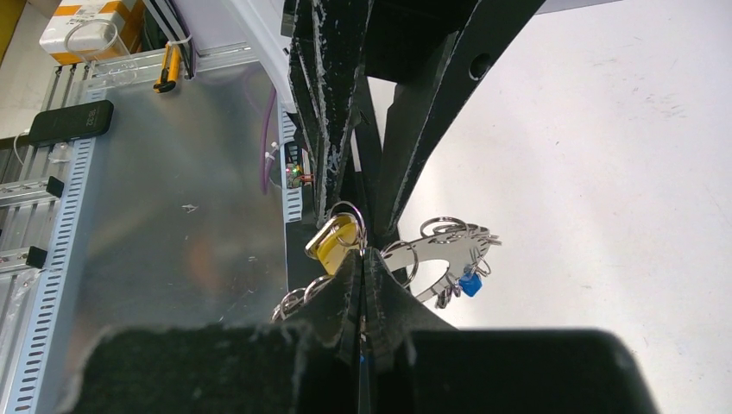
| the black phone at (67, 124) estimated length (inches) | 6.2 |
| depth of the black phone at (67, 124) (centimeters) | 66.9 |
